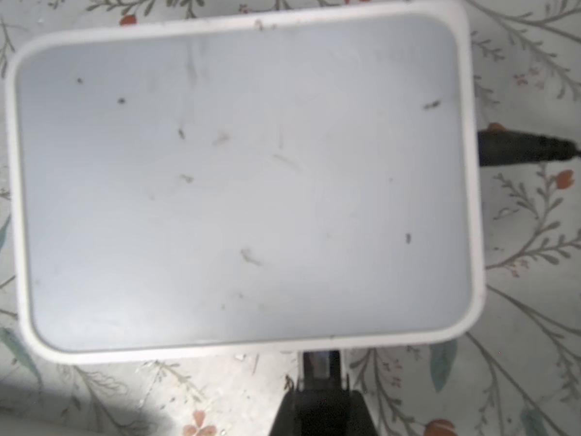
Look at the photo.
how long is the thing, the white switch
10.9cm

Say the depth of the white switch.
7.6cm

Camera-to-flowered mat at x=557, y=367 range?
11.4cm

